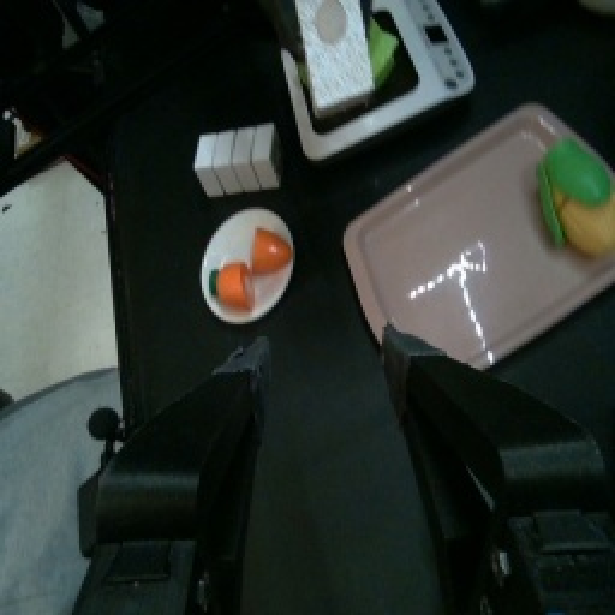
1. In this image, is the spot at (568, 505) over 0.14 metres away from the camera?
nope
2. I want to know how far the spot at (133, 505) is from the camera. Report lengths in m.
approx. 0.06 metres
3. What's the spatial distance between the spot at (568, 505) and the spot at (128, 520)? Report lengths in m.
approx. 0.07 metres
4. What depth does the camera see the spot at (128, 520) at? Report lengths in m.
approx. 0.06 metres
